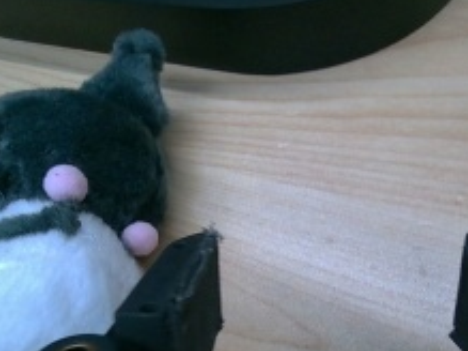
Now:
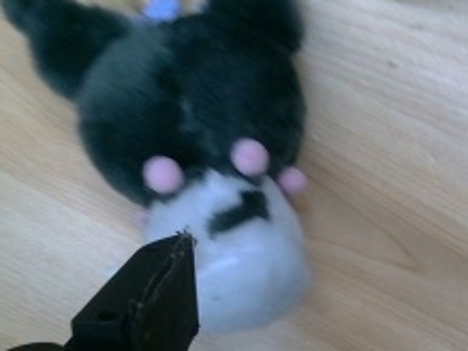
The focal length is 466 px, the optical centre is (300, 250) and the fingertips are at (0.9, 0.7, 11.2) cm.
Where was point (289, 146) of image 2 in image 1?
[131, 194]
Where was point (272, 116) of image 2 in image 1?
[107, 158]
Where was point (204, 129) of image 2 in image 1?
[17, 161]
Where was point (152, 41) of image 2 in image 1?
out of view
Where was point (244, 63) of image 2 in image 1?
[78, 111]
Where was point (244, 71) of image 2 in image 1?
[75, 116]
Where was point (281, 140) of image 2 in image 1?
[117, 182]
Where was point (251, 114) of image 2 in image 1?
[76, 148]
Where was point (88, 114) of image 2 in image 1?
out of view
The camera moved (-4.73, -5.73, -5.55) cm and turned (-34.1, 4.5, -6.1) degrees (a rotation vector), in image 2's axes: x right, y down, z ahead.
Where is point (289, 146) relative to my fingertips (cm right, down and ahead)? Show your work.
Match in image 1: (131, 194)
Lens distortion: small
Corrected for the turn = (131, 194) rotated by (34.1, -4.5, 6.1) degrees = (49, -196)
Shift in y = -196 − 146 = -342 px
Pixels from centre = -196 − 250 = -446 px
Depth = (focal length × move down − pixels from centre × move ahead) / shift = (466 × (-5.73) − (-446) × (-5.55)) / (-342) = (-2670.18 − 2475.3) / (-342) = -5145.48 / (-342) = 15.0 cm
Right of the camera = (x − centre x) × depth / focal length = (289 − 300) × 15.0 / 466 = -0.4 cm
Down from the camera = (y − centre y) × depth / focal length = (146 − 250) × 15.0 / 466 = -3.3 cm
Offset = (right, down, depth) − fingertips = (-0.4, -3.3, 15.0) − (0.9, 0.7, 11.2) = (-1.3, -4.0, 3.8) cm
Between the fingers? no
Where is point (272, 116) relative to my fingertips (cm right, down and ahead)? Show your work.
Match in image 1: (107, 158)
Lens distortion: small
Corrected for the turn = (107, 158) rotated by (34.1, -4.5, 6.1) degrees = (2, -275)
Shift in y = -275 − 116 = -391 px
Pixels from centre = -275 − 250 = -525 px
Depth = (focal length × move down − pixels from centre × move ahead) / shift = (466 × (-5.73) − (-525) × (-5.55)) / (-391) = (-2670.18 − 2913.75) / (-391) = -5583.93 / (-391) = 14.3 cm
Right of the camera = (x − centre x) × depth / focal length = (272 − 300) × 14.3 / 466 = -0.9 cm
Down from the camera = (y − centre y) × depth / focal length = (116 − 250) × 14.3 / 466 = -4.1 cm
Offset = (right, down, depth) − fingertips = (-0.9, -4.1, 14.3) − (0.9, 0.7, 11.2) = (-1.8, -4.8, 3.1) cm
Between the fingers? no
